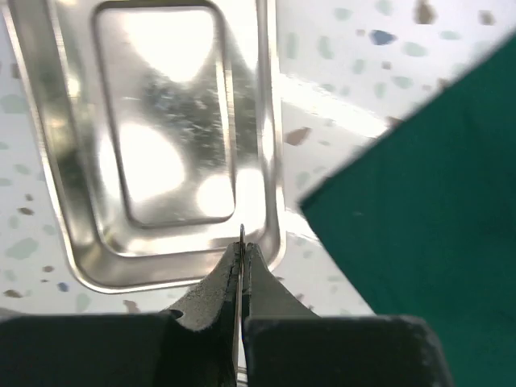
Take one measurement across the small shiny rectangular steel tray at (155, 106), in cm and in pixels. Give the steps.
True size ≈ 18.3 cm
Opposite edges: (39, 147), (281, 135)
Apparent size = √((281 - 39)² + (147 - 135)²) = 242 px
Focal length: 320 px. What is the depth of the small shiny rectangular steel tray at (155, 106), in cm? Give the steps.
Depth = focal length · true size / apparent size = 320 · 18.3 / 242 = 24.2 cm
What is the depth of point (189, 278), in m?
0.255
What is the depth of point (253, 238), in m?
0.289
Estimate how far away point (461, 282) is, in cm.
34.0
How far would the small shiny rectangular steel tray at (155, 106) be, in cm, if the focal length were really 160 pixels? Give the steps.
Depth = focal length · true size / apparent size = 160 · 18.3 / 242 = 12.1 cm
